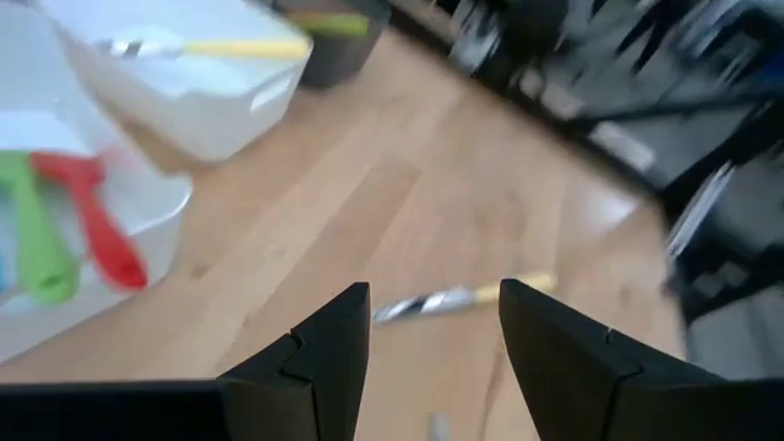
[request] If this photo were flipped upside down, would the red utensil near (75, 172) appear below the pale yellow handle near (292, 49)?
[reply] No.
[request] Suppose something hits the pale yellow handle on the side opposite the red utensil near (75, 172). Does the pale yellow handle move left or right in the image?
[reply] Left.
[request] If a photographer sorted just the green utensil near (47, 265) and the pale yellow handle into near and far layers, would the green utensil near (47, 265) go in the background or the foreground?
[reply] The foreground.
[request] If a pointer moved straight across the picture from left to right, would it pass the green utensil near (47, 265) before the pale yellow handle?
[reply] Yes.
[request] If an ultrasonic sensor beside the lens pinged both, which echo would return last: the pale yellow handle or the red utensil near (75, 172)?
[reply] The pale yellow handle.
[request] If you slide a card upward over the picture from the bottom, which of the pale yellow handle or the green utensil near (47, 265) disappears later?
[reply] The pale yellow handle.
